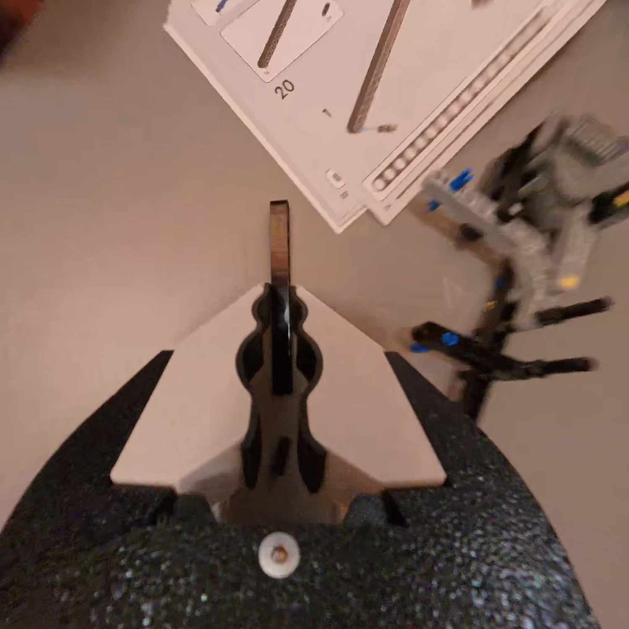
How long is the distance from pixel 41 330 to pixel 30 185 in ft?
0.20

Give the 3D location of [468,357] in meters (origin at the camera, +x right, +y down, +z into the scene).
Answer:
(0.057, 0.017, 0.135)

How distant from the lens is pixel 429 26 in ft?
0.60

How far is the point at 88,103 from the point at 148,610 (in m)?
0.18

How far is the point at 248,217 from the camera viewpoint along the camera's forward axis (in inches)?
6.16

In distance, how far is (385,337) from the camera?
0.556 feet

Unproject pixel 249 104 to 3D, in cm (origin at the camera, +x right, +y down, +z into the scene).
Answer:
(-3.2, -9.9, 16.1)

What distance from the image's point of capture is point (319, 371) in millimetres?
91

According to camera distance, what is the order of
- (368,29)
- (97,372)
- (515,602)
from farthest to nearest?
(368,29), (97,372), (515,602)

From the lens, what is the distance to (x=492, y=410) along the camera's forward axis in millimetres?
182

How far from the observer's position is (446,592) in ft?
0.15

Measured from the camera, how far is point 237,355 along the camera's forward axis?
0.09 metres

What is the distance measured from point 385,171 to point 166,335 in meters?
0.13

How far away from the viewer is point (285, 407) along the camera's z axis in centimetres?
15.3

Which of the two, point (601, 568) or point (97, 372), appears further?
point (601, 568)

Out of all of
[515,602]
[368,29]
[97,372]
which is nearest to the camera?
[515,602]

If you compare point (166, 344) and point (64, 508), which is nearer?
point (64, 508)

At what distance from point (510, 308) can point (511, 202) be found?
0.05m

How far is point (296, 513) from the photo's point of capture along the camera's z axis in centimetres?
15.0

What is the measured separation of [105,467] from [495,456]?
0.256 feet

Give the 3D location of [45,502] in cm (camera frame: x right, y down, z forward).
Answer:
(-4.8, 3.4, 5.4)
